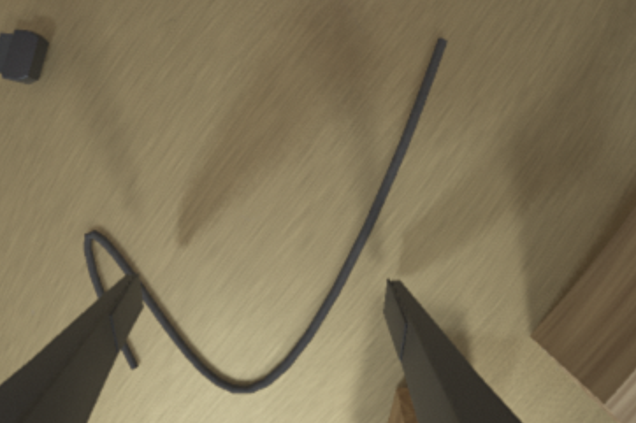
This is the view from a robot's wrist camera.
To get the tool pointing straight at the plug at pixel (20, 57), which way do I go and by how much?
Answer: 118 mm to the left and 92 mm up
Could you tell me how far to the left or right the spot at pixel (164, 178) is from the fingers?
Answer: 43 mm to the left
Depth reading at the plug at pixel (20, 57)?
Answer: 181 mm
